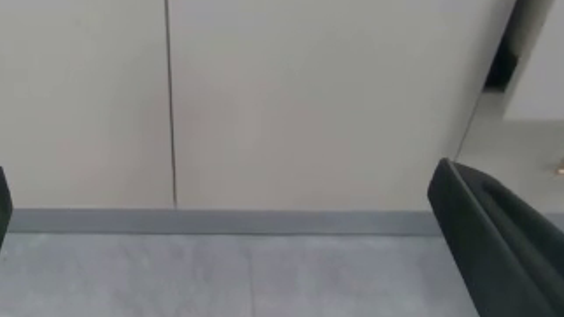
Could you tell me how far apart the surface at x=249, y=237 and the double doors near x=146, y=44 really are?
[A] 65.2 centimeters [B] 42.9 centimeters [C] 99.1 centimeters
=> [B] 42.9 centimeters
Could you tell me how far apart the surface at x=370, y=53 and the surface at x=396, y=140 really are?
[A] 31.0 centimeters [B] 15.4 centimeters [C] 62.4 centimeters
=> [B] 15.4 centimeters
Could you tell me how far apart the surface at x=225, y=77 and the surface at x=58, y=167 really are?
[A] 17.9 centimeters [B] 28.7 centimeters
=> [B] 28.7 centimeters
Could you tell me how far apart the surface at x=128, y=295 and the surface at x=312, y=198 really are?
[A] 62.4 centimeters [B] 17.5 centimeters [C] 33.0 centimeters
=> [C] 33.0 centimeters
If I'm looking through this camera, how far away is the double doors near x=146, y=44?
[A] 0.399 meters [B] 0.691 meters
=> [B] 0.691 meters
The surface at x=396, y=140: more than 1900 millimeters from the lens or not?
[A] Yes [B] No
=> [B] No
